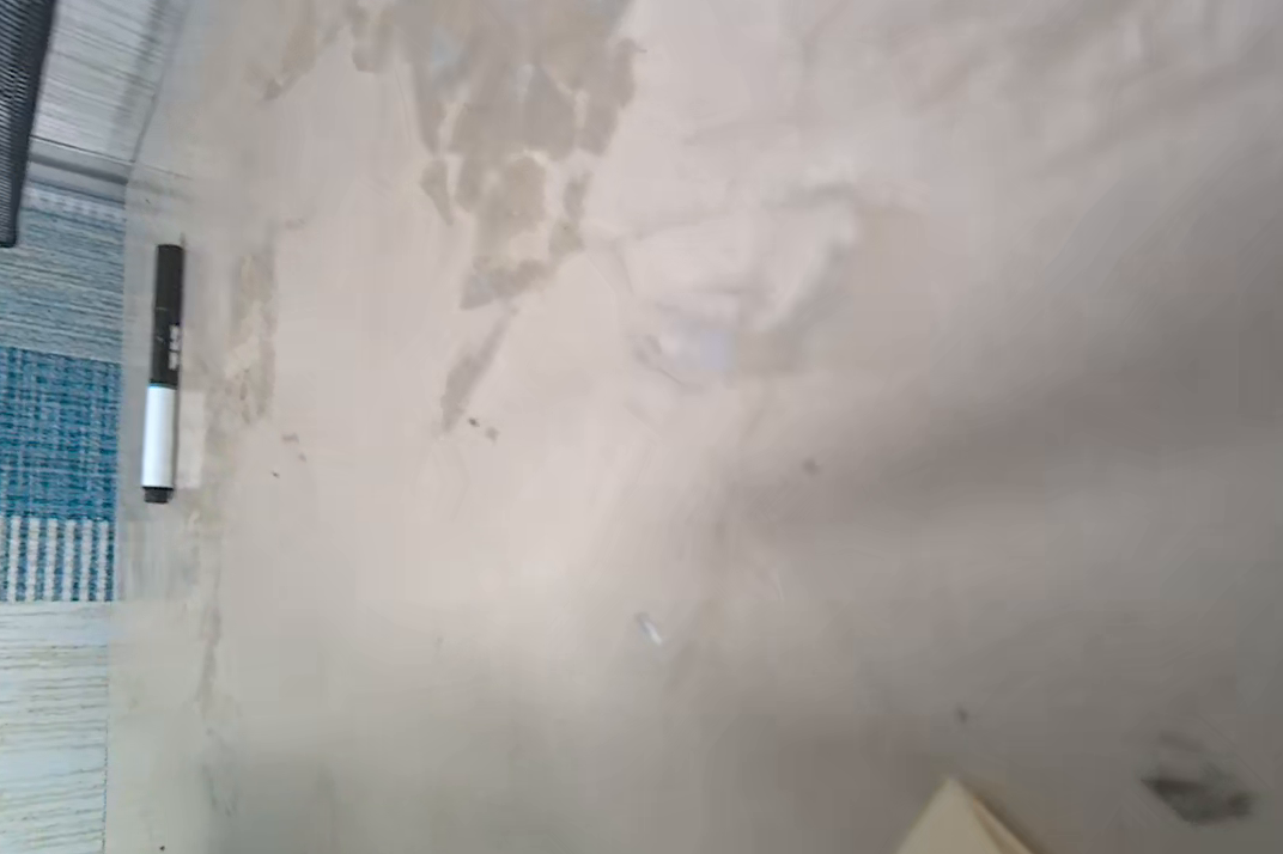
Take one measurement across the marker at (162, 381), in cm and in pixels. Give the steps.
Physical size ≈ 14.7 cm
Edges: (155, 503), (171, 244)
Size in the image = sqrt((171 - 155)^2 + (503 - 244)^2) = 259 px
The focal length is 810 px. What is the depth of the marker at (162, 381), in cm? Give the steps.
Distance from the camera = focal length * physical size / size in the image = 810 * 14.7 / 259 = 46.0 cm
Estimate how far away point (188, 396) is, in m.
0.47
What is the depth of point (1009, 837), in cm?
9.6
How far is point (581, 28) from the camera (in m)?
0.17
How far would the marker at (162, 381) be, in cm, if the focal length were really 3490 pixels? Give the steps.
Distance from the camera = focal length * physical size / size in the image = 3490 * 14.7 / 259 = 198.1 cm
